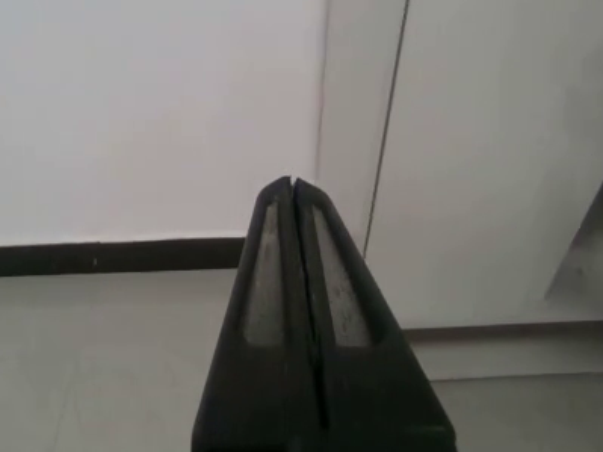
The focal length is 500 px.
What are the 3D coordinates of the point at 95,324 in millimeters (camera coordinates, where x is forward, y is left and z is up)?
(687, 299, -143)

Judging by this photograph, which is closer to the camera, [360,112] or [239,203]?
[360,112]

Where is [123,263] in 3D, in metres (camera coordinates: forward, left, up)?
(0.729, 0.274, -0.058)

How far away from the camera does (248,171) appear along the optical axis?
0.687 meters

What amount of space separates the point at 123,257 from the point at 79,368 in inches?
6.69

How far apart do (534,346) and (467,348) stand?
100mm

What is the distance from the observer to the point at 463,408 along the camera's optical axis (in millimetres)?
670

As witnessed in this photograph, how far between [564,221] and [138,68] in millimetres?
511

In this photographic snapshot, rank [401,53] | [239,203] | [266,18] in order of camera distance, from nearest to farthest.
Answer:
[401,53], [266,18], [239,203]

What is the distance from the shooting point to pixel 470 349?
72.7 centimetres

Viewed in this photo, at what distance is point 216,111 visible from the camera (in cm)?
62.9

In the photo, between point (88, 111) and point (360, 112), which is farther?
point (88, 111)

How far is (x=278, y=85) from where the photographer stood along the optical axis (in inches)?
24.47

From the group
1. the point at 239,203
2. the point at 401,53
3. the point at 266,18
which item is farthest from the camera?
the point at 239,203

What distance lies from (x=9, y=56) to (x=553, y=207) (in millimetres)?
629

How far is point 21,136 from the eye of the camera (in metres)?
0.605

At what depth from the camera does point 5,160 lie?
619 millimetres

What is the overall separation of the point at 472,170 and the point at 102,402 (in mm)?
524

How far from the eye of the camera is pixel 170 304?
71.9cm

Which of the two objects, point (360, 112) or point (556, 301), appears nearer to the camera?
point (360, 112)

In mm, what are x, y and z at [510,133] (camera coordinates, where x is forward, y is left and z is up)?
(446, -181, 81)

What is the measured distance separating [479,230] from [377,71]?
0.710 feet

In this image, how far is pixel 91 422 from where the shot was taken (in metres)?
0.598
